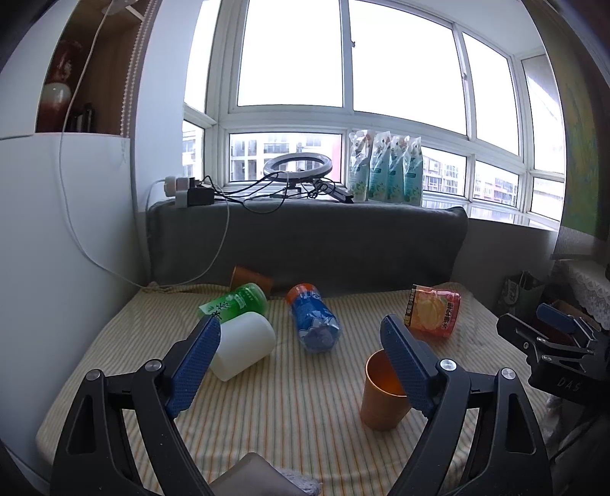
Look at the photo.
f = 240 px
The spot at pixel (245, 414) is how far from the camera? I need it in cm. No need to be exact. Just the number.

22

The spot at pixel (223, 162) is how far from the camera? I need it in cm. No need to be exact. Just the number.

116

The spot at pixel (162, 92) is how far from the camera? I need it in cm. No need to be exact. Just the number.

50

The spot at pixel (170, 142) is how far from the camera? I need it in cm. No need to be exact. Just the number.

62

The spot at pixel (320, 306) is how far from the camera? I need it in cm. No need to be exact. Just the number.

36

